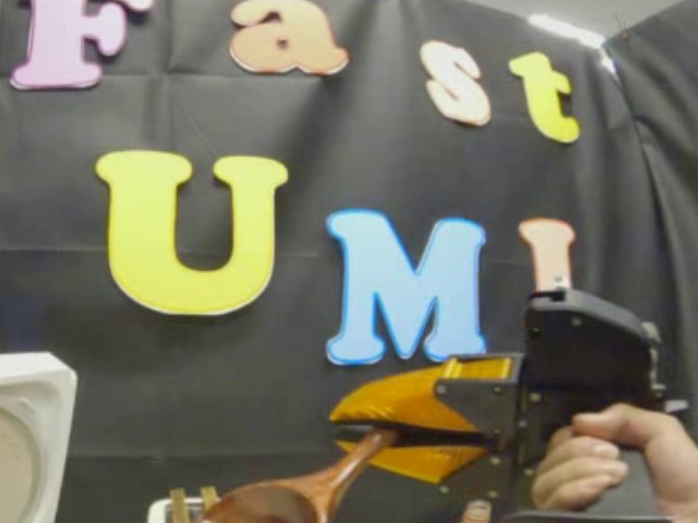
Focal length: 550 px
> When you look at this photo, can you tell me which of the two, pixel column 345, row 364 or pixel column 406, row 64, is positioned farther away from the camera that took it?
pixel column 406, row 64
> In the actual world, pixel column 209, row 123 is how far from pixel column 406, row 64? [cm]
51.5
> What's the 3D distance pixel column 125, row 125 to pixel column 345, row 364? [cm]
67.0
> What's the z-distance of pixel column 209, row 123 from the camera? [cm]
100.5
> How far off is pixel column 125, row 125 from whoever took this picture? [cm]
93.8
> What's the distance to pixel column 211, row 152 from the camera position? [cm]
99.7
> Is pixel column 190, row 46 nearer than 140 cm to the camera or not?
yes
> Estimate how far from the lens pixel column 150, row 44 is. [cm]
98.6
